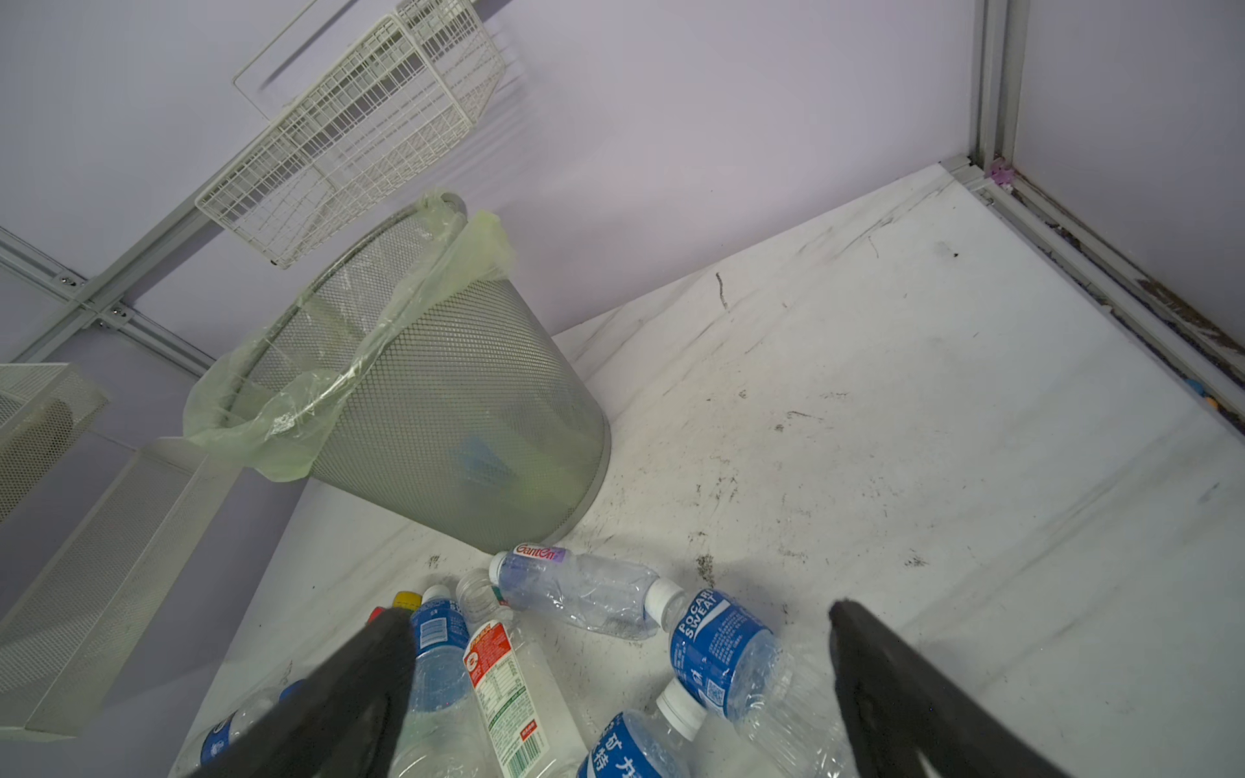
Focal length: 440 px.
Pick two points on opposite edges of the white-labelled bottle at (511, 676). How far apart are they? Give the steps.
Actual size ≈ 5.9 cm
Opposite edges: (475, 690), (548, 664)
Size in pixels = √((548 - 475)² + (690 - 664)²) = 77 px
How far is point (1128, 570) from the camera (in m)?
0.26
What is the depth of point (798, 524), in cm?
36.4
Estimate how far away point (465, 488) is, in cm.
37.2
